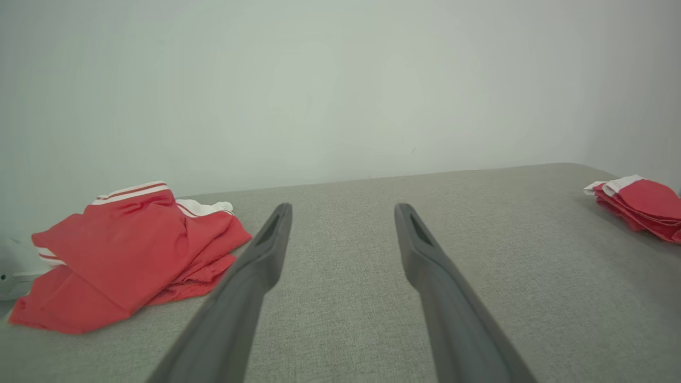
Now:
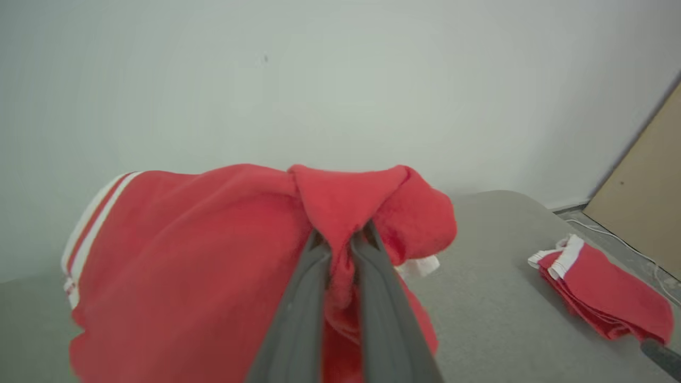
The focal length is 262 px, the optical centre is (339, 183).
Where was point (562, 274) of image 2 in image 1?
[617, 190]
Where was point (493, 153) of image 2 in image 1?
[550, 129]
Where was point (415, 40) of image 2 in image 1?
[457, 20]
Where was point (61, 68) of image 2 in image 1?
[204, 52]
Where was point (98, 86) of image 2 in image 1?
[225, 65]
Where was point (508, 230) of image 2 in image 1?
[565, 179]
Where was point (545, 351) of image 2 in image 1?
[603, 249]
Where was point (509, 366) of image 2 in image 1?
[563, 252]
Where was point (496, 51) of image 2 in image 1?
[537, 26]
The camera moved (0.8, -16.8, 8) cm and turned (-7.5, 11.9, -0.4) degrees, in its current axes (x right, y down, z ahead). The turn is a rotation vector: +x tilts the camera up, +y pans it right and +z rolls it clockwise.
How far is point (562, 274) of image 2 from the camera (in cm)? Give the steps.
In image 1: (617, 190)
Lens distortion: too large to triangulate
Estimated depth ≈ 35.2 cm
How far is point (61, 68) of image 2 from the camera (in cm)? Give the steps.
In image 1: (204, 52)
Lens distortion: too large to triangulate
Estimated depth ≈ 32.4 cm
